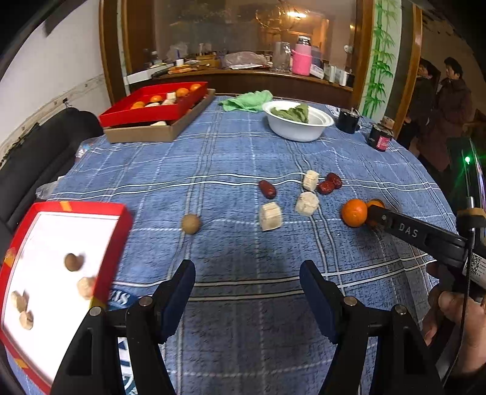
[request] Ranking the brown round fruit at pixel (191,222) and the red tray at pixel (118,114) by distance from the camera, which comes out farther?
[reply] the red tray
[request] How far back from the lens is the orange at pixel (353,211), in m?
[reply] ~0.195 m
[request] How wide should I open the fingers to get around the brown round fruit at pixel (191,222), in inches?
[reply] ~0.9 in
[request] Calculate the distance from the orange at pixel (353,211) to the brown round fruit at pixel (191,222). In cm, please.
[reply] ~18.5 cm
